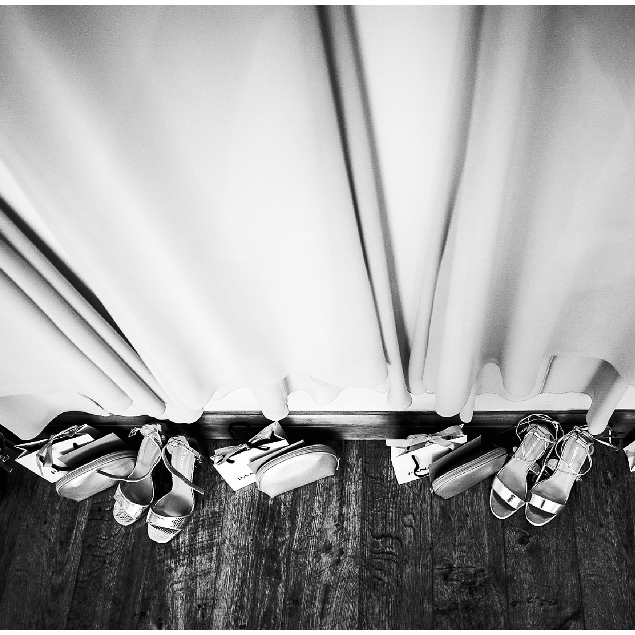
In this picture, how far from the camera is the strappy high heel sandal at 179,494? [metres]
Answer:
1.223 metres
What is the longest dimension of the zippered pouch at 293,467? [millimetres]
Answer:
165 millimetres
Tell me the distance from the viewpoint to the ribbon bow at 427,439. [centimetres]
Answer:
121.5 centimetres
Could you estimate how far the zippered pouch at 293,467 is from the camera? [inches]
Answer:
47.1 inches
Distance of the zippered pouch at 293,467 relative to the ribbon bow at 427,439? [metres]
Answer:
0.267 metres
